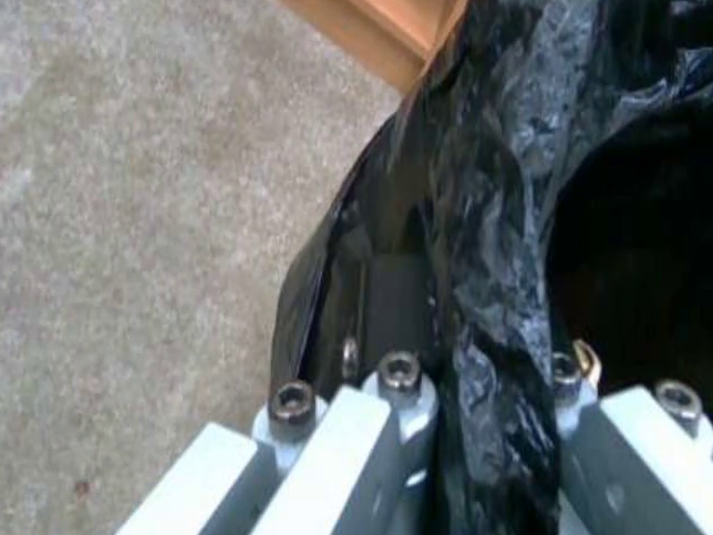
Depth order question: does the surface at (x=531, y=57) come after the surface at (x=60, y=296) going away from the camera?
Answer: No.
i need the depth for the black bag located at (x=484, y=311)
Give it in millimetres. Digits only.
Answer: 90
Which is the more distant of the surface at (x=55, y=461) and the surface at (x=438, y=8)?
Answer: surface at (x=438, y=8)
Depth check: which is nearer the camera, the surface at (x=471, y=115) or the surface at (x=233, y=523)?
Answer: surface at (x=233, y=523)
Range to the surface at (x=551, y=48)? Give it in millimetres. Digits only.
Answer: 100
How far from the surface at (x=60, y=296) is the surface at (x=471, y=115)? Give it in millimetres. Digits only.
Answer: 387
